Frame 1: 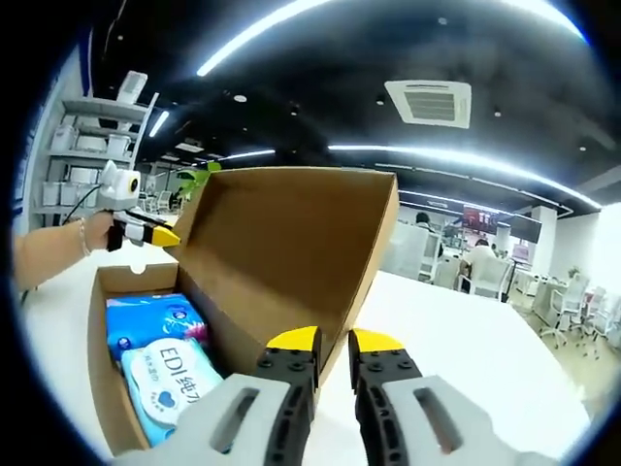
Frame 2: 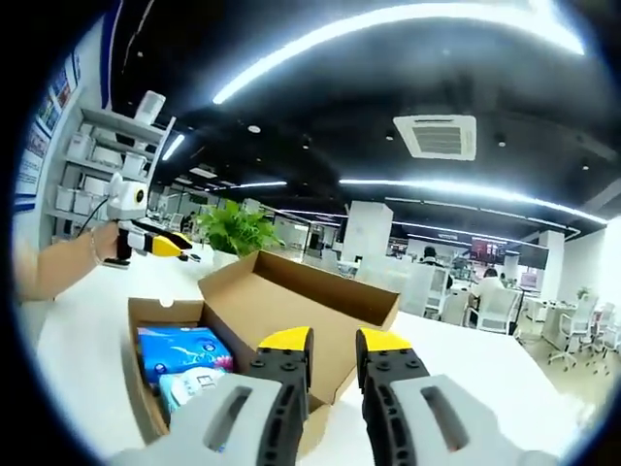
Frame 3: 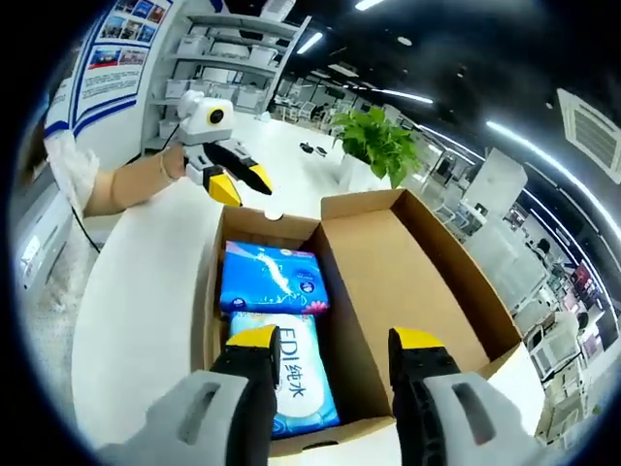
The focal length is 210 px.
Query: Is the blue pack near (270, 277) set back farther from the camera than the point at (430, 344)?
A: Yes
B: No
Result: A
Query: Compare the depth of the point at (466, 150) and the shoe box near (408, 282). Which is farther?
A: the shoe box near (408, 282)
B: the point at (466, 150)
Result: B
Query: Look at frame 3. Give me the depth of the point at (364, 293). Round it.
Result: 0.2 meters
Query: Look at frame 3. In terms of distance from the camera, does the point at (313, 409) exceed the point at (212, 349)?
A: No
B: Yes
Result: A
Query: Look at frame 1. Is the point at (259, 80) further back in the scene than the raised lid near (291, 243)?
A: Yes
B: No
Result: A
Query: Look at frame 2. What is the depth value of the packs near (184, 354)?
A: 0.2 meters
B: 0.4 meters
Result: A
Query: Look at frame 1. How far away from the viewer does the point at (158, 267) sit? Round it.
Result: 0.2 meters
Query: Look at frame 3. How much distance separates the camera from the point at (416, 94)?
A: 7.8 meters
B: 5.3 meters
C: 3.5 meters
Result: C
